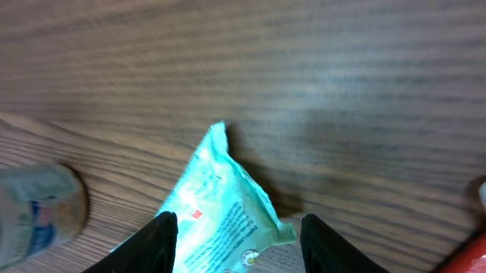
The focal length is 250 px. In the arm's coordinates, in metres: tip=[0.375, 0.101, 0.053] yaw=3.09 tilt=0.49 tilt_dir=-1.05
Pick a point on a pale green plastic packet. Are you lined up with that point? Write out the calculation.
Pale green plastic packet: pixel (231, 227)
Going straight down, the gripper lands at: (258, 201)
Offset right in the image ≈ -0.014 m
Offset up in the image ≈ -0.014 m
Image right, in the arm's axes = (cos(yaw), sin(yaw)) = (cos(3.09), sin(3.09)) = (-0.999, 0.052)
Image up, in the arm's axes = (-sin(yaw), cos(yaw)) = (-0.052, -0.999)
Move = offset right × image right + offset up × image up = -0.014 × (-0.999, 0.052) + (-0.014) × (-0.052, -0.999) = (0.015, 0.013) m
Goal = tip + move = (0.375, 0.101) + (0.015, 0.013) = (0.390, 0.114) m
Distance to move = √(0.015² + 0.013²) = 0.01985 m
Lined up (within 0.02 m)? 0.01985 < 0.02, so yes
